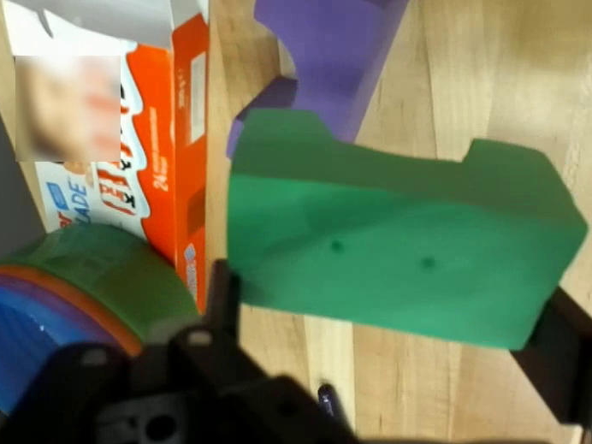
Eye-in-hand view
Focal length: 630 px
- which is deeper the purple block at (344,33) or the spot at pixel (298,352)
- The spot at pixel (298,352)
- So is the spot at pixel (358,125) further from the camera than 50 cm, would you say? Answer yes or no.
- No
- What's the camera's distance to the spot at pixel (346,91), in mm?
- 190 mm
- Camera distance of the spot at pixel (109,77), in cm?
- 24.4 cm
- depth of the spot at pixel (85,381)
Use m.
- 0.102 m
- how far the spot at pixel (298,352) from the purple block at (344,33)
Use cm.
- 20.5 cm
